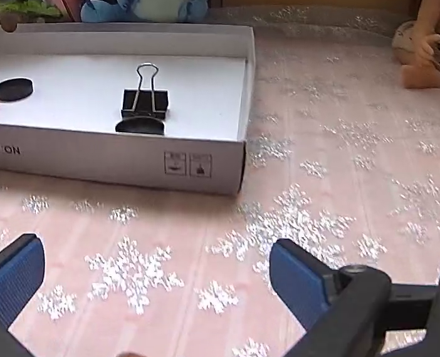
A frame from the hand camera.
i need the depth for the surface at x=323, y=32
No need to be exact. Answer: 0.50 meters.
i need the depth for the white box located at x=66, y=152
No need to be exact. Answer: 0.26 meters.
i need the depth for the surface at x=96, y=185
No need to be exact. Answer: 0.27 meters.
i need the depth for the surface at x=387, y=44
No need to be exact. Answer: 0.50 meters.
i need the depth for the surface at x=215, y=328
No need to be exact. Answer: 0.19 meters.
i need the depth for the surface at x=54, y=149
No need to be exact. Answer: 0.26 meters.
